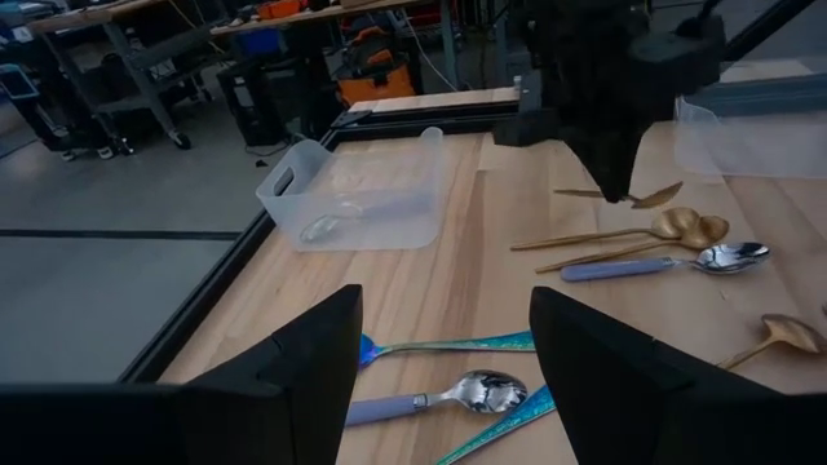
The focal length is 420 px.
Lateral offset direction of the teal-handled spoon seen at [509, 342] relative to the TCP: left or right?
right
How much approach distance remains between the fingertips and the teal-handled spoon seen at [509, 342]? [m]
0.191 m
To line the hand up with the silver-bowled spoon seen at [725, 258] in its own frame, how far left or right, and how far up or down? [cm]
25.2 cm right, then 8.3 cm down
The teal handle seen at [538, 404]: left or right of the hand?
right
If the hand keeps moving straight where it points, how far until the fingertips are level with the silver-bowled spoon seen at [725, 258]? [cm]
22.9 cm
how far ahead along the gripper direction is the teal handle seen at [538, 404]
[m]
0.139 m
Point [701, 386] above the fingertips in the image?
no
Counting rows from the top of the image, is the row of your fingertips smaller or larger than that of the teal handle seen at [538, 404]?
smaller
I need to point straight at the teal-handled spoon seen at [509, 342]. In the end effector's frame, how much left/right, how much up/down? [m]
0.065 m right, then 0.141 m down
